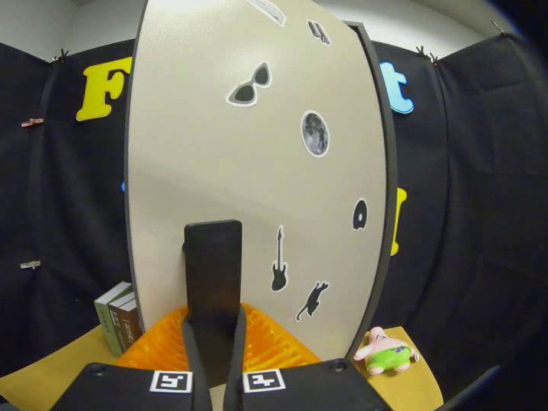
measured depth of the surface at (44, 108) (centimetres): 45.9
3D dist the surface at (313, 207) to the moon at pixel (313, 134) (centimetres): 6.6
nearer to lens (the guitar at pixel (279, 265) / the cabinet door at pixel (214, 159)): cabinet door
